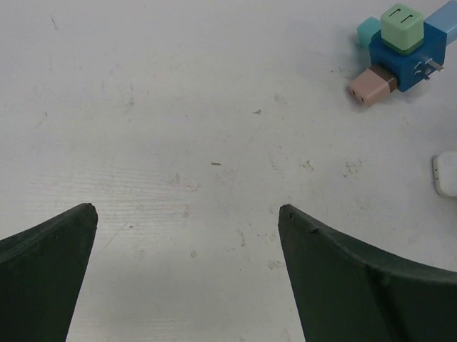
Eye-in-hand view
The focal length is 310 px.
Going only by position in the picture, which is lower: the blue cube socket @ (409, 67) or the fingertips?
The fingertips
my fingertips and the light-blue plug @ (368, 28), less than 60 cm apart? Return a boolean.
True
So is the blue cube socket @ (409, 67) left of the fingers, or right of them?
Right
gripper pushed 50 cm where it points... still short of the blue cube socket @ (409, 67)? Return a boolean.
False
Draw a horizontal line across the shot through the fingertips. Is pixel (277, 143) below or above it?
Above
